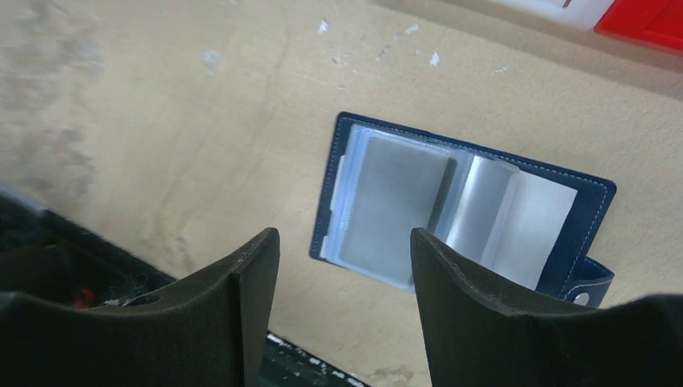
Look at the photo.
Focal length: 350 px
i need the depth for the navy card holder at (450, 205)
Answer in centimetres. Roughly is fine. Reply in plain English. From the viewpoint of this photo, the navy card holder at (450, 205) is 21 cm away.
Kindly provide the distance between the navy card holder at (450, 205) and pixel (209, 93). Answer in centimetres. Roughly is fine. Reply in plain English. Going straight from the navy card holder at (450, 205) to pixel (209, 93) covers 18 cm.
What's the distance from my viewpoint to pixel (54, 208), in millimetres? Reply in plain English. From the lens, pixel (54, 208) is about 317 mm away.
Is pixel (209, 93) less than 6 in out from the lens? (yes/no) No
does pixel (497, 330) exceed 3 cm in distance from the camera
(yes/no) Yes
